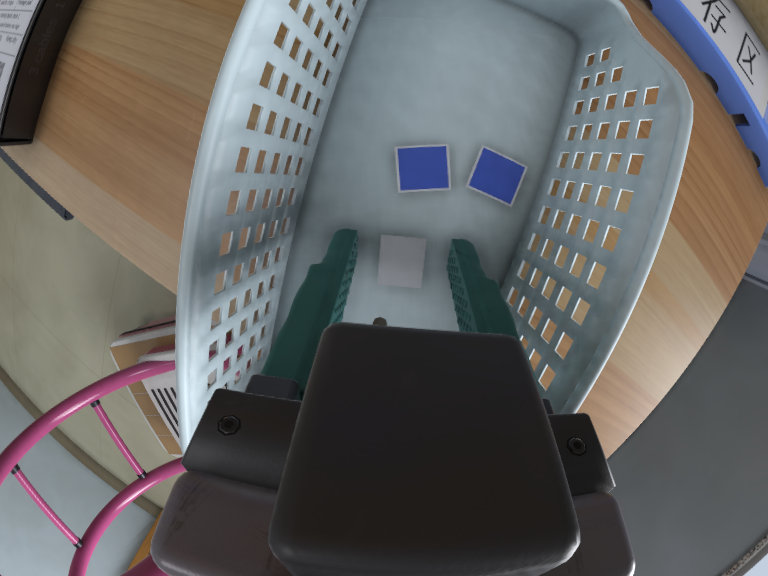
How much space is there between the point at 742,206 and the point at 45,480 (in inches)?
103.48

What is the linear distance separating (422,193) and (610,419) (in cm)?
21.9

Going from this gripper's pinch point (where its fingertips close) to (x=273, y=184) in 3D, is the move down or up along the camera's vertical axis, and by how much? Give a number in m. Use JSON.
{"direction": "up", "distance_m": 0.023}

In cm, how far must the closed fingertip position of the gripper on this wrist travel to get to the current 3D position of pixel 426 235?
1.6

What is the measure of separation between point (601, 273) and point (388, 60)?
0.552 feet

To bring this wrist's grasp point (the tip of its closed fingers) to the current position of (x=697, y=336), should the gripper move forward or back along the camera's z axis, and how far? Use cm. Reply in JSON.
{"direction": "forward", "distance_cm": 2.1}

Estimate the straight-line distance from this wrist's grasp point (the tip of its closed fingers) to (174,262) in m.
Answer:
0.140

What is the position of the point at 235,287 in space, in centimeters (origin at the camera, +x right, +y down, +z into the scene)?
(-5.9, 0.0, 12.8)

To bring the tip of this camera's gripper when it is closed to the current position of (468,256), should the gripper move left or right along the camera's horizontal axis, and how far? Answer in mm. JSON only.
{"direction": "right", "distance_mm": 27}

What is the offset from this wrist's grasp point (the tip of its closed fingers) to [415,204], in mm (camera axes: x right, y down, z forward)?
(6, -23, 2)

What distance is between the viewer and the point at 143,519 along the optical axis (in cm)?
132.4

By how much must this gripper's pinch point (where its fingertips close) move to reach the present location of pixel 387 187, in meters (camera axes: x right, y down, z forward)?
(-0.008, -0.031, 0.000)

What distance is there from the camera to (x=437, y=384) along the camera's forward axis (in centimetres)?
4.1

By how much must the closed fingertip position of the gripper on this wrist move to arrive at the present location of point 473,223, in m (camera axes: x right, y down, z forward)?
(0.037, -0.014, 0.004)

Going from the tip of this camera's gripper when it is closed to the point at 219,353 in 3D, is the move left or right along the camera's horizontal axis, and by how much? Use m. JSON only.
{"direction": "left", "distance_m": 0.078}

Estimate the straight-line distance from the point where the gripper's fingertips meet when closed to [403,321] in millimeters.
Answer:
44

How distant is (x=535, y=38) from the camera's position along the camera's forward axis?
137 mm

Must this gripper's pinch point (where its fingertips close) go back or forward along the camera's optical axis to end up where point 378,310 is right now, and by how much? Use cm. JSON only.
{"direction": "forward", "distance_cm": 2.1}

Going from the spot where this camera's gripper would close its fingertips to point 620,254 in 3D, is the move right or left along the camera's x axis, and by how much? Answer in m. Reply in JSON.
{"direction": "right", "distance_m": 0.071}

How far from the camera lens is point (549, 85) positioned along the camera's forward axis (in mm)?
145
